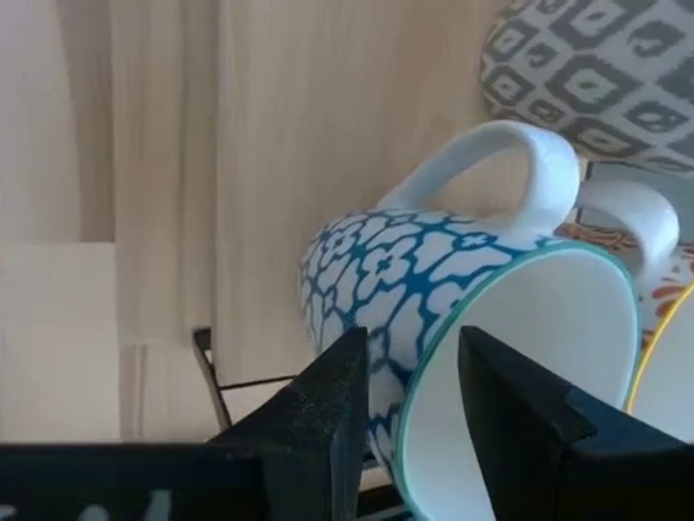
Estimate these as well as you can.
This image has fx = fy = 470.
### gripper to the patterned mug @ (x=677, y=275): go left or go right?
Right

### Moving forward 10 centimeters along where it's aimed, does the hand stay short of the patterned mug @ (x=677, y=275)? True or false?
False

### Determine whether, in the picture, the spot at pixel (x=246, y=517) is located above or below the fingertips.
Below

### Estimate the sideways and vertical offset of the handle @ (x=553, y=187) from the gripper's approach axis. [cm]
Right by 3.3 centimeters, then up by 3.3 centimeters

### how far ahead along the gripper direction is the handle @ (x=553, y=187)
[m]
0.019 meters

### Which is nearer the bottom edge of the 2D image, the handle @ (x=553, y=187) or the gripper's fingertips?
The gripper's fingertips

